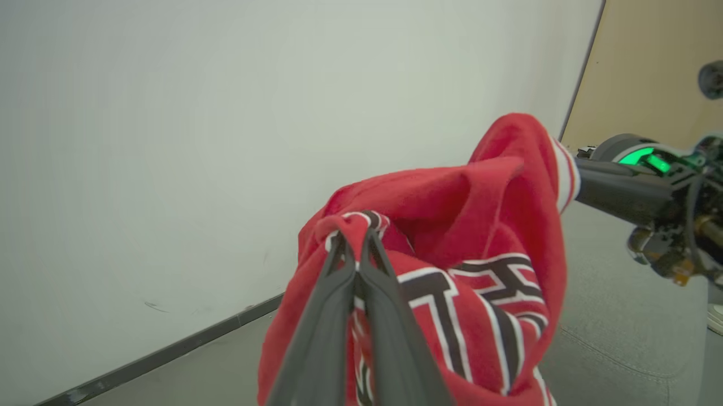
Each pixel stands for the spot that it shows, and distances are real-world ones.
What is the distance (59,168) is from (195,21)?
0.341m

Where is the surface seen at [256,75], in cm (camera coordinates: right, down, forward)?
(-21.8, -29.6, 55.4)

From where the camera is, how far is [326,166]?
2.425 feet

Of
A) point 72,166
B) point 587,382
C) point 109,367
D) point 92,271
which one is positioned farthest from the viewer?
point 109,367

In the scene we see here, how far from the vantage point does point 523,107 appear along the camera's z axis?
1.254 m

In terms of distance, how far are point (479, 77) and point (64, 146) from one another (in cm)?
115.5

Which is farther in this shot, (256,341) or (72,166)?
(256,341)

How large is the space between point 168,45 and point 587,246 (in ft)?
2.772

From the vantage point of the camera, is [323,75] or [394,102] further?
[394,102]

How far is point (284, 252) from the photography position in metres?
0.764

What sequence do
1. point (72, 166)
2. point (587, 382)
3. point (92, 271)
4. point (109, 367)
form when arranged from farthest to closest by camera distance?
point (109, 367) > point (92, 271) > point (72, 166) > point (587, 382)

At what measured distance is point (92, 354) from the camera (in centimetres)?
55.1

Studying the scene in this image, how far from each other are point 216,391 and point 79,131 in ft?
1.925

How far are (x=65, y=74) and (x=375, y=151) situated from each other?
0.665 meters

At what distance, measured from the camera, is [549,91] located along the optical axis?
134.0cm

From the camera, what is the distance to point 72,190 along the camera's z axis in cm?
44.5

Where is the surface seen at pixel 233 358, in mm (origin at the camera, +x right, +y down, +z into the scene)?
(-325, 358, 680)

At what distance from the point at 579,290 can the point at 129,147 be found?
798mm

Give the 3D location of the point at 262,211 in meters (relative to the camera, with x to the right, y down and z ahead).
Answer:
(-0.247, -0.015, 0.677)

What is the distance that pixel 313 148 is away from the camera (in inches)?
27.42

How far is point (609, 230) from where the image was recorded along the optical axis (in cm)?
55.7

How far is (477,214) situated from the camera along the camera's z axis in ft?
0.382

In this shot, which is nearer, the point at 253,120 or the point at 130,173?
the point at 130,173
